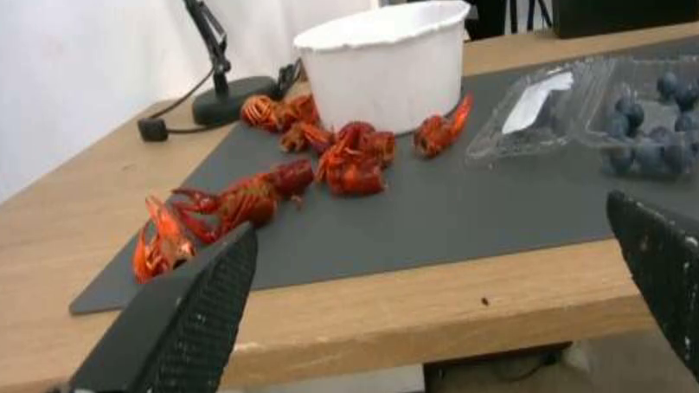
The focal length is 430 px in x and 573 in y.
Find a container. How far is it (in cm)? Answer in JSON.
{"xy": [381, 66], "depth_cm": 45.2}
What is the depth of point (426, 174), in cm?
40.4
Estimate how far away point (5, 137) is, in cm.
89.8
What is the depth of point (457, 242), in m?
0.308
